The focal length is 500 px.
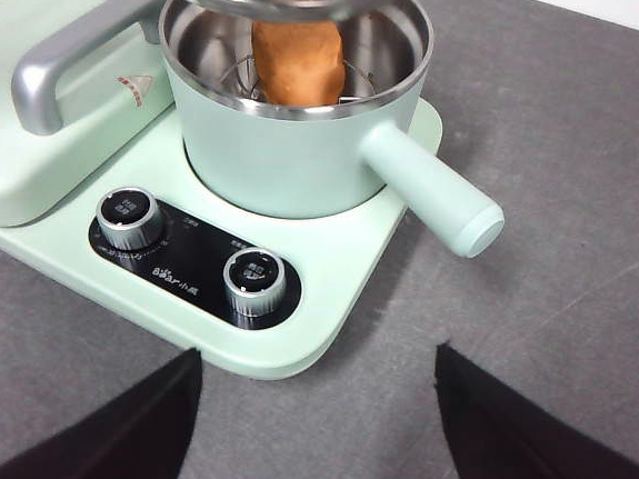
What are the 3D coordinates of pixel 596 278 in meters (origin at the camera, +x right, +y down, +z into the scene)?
(0.204, 0.029, 0.372)

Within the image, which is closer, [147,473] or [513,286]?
[147,473]

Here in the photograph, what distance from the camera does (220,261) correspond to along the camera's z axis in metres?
0.291

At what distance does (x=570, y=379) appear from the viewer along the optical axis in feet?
1.060

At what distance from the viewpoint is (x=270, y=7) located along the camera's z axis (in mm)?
230

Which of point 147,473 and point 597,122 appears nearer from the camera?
point 147,473

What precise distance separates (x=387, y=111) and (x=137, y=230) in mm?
152

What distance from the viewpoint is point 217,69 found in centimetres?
32.5

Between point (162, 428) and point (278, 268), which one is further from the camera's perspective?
point (278, 268)

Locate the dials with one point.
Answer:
[253, 281]

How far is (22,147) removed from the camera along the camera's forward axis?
290mm

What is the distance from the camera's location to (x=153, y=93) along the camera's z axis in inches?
13.63

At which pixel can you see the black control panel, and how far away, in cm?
[192,258], 29.1 cm

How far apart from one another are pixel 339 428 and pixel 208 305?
107mm

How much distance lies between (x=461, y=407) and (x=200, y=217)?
23.9cm

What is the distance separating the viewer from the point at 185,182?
32.8cm

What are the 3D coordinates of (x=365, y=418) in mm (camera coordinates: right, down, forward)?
(27, 107, 300)

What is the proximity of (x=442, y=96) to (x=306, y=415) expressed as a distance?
339 millimetres

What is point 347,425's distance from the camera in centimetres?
29.7
